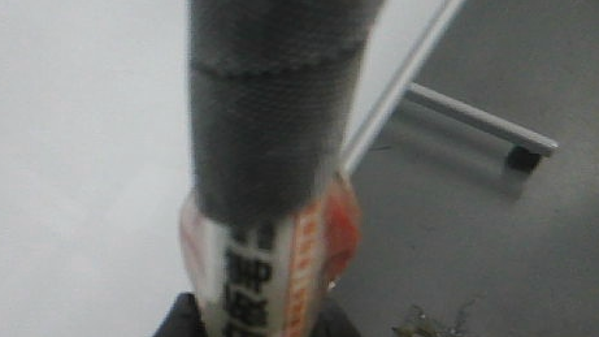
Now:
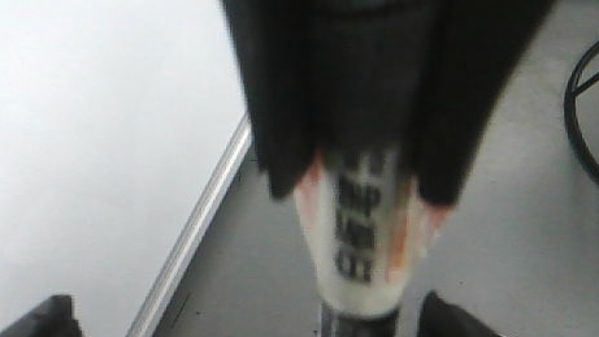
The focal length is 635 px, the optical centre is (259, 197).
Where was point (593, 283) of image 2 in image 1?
out of view
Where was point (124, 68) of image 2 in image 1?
hidden
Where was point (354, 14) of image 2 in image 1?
on the gripper
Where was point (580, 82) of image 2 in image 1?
out of view
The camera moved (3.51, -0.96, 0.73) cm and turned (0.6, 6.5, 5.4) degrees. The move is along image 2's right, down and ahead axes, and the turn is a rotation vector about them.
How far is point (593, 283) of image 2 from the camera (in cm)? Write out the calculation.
Same point in image 1: out of view, so can't triangulate
Depth ≈ 110.3 cm
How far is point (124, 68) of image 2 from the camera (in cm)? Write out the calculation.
Same point in image 1: hidden, so can't triangulate
Depth ≈ 37.0 cm
